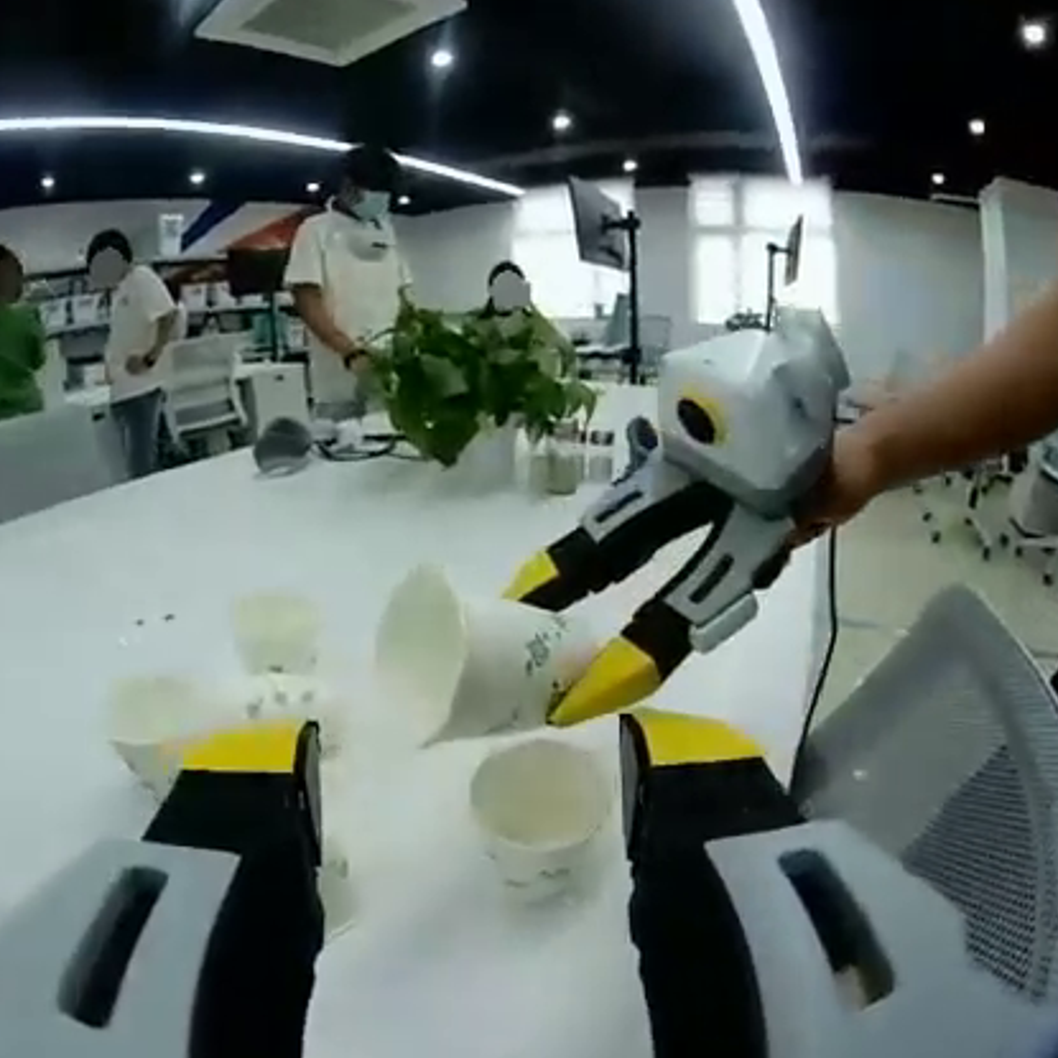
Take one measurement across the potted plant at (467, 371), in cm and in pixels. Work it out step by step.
Physical size ≈ 32.5 cm
Edges: (381, 401), (564, 339)
Size in pixels = √((564 - 381)² + (401 - 339)²) = 193 px
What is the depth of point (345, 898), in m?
0.225
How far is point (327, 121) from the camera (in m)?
3.834
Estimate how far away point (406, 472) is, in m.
1.038
